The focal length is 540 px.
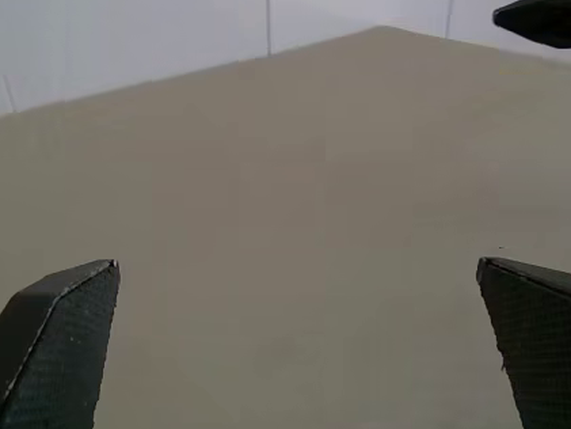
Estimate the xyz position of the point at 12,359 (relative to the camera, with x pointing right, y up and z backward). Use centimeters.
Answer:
(-3.3, -1.8, -6.2)

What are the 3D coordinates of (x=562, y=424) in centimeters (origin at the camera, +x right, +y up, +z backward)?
(4.1, -3.1, -8.0)

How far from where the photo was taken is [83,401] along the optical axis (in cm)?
7.9

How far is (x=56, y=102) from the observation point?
598mm

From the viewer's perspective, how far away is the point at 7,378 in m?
0.06

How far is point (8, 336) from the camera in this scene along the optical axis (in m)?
0.07

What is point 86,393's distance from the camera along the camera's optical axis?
0.263 feet

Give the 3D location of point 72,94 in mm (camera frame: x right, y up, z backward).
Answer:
(-248, 140, -604)

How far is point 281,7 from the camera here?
75.7 cm

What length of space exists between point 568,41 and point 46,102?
1.717 ft

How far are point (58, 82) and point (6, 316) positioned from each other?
22.91 inches

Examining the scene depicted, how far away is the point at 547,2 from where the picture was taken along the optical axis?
0.26 meters

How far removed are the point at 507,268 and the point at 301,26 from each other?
751mm

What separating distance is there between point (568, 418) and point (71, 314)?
7.4 cm

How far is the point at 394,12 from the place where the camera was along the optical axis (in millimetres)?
871

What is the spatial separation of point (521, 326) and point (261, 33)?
28.21 inches

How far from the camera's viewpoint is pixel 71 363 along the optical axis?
2.94 inches
